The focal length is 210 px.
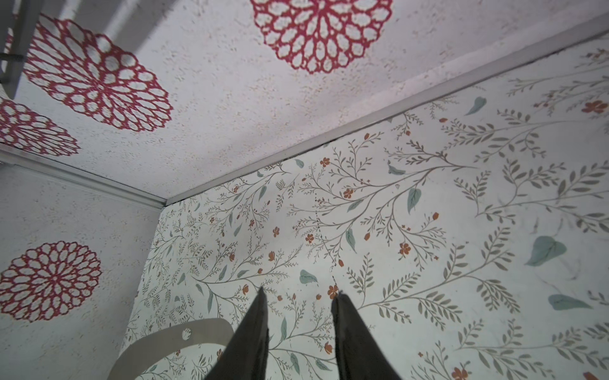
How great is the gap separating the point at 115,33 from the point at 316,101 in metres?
0.29

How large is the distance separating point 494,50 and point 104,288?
0.98 m

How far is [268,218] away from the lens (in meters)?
0.41

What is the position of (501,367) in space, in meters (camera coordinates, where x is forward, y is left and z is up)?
(0.184, -0.172, -0.148)

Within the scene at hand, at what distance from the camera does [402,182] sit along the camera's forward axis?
289mm

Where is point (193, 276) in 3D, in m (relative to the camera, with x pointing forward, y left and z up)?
(0.479, 0.247, -0.194)

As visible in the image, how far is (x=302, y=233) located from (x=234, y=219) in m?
0.19

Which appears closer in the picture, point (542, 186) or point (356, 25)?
point (542, 186)

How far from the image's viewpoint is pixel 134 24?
0.906 feet

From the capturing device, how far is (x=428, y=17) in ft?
0.86

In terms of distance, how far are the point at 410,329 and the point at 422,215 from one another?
0.391ft

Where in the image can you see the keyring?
[197, 332]

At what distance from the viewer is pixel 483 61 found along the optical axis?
0.968ft

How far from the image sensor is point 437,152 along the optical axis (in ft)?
0.91

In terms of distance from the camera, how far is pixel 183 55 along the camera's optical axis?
1.020ft

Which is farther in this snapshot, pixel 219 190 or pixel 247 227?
pixel 219 190

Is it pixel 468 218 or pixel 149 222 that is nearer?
pixel 468 218

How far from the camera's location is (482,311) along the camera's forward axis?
0.664ft
